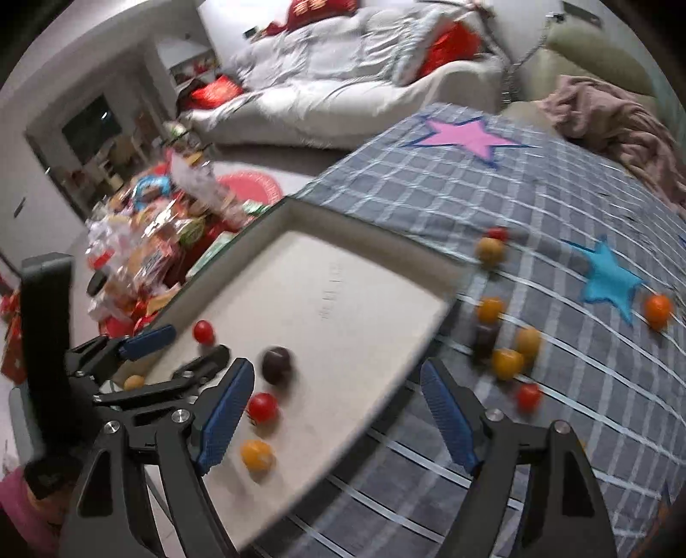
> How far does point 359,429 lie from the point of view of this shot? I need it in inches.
6.3
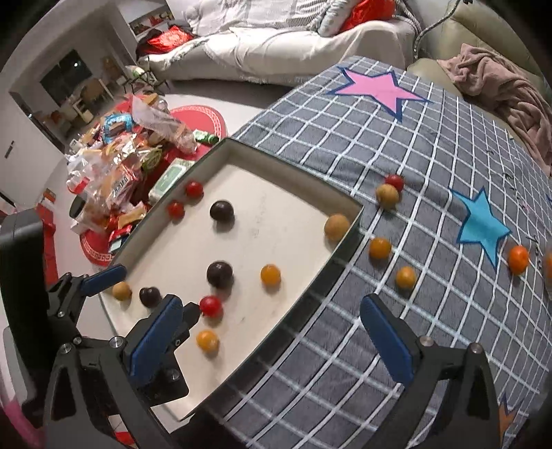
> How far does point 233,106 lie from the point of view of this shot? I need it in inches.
51.9
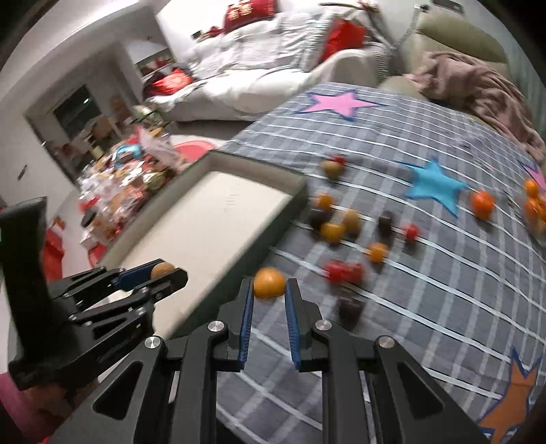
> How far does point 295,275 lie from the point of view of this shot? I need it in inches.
8.3
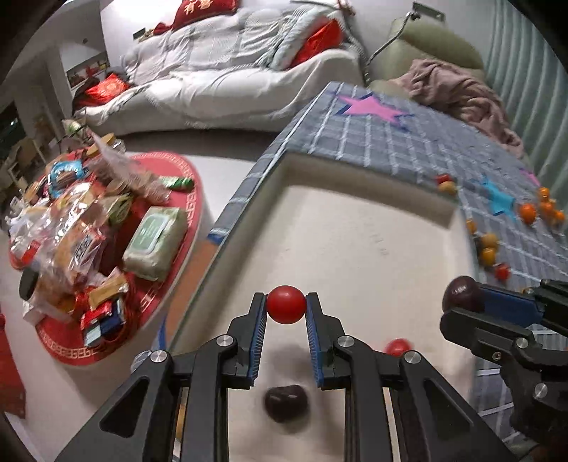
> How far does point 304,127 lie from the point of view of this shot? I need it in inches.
12.5
